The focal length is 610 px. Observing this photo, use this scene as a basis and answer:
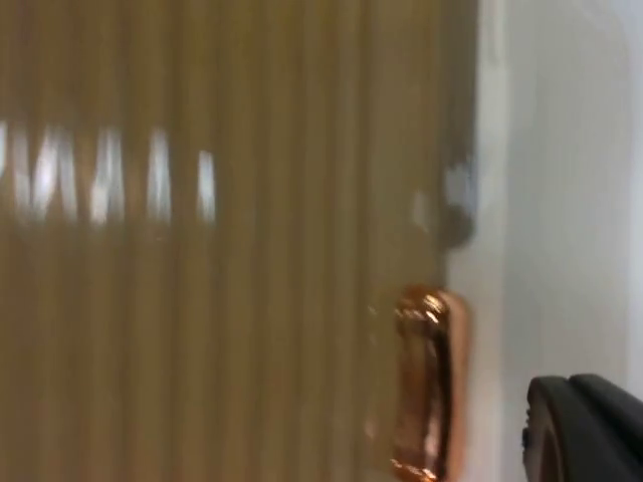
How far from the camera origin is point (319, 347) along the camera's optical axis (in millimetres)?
143

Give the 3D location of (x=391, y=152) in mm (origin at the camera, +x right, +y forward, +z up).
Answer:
(16, 148, 24)

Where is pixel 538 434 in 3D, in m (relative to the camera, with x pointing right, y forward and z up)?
(0.041, 0.120, -0.035)

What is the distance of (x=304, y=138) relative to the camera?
0.14m

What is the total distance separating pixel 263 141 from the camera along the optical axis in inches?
5.33

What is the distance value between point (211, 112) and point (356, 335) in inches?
2.39

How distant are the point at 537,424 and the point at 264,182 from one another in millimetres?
76

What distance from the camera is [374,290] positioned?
0.15 meters

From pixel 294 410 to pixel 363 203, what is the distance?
0.05 m

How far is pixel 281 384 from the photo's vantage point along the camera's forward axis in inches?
5.53

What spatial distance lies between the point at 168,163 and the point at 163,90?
0.01 metres

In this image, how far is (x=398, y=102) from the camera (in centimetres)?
14.8

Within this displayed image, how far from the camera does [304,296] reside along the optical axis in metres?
0.14

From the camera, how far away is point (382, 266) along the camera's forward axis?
14.8 cm

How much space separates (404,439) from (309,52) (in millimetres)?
95

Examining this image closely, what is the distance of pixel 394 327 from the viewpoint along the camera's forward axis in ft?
0.49

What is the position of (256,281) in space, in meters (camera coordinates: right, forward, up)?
(-0.015, 0.136, -0.007)

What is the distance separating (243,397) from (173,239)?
0.04 meters
